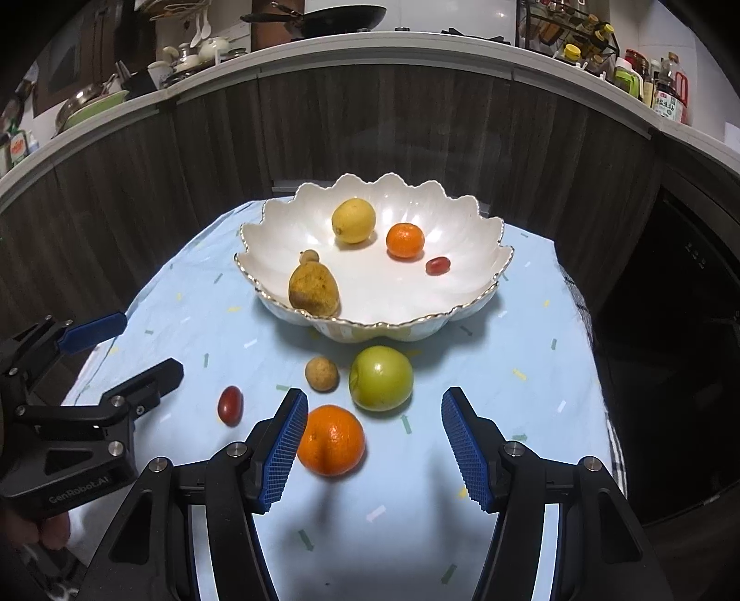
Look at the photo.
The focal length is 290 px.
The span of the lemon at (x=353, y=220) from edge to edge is 5.2 centimetres.
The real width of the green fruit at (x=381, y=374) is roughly 4.5 centimetres.
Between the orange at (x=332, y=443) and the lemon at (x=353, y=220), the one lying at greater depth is the lemon.
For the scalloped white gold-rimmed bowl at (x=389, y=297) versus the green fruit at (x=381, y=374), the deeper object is the scalloped white gold-rimmed bowl.
